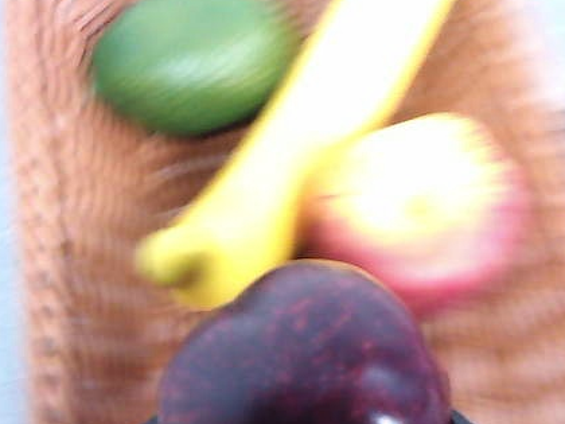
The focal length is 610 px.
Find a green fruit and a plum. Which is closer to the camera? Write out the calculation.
Green fruit: at (191, 54), depth ≈ 23.4 cm
Plum: at (306, 416), depth ≈ 8.8 cm
Compare the depths: 8.8 < 23.4
Answer: plum
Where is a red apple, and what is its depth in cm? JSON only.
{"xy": [420, 207], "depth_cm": 20.0}
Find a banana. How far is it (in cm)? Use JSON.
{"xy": [297, 148], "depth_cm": 22.3}
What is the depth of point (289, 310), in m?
0.100
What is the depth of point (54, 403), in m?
0.190
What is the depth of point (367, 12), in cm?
23.2
